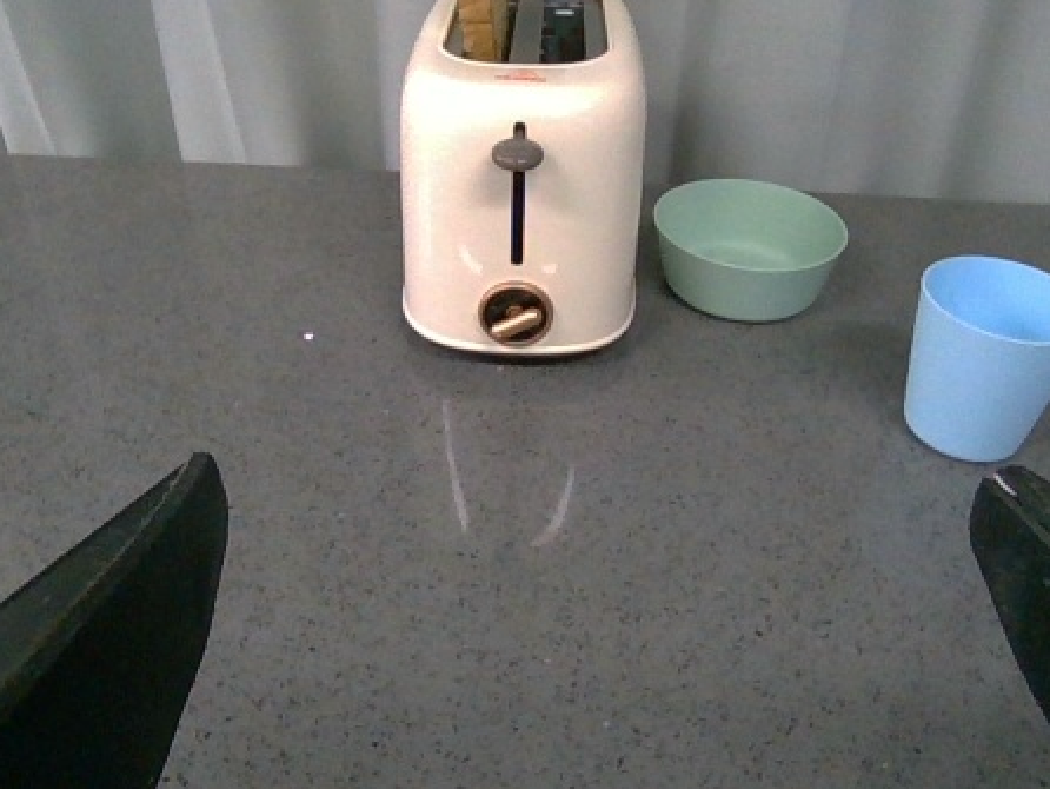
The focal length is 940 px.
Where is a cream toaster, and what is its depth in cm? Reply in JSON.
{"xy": [521, 177], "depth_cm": 45.6}
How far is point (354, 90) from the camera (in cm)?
75.5
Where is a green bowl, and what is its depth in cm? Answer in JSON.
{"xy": [749, 248], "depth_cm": 64.7}
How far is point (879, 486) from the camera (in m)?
0.454
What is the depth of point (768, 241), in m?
0.643
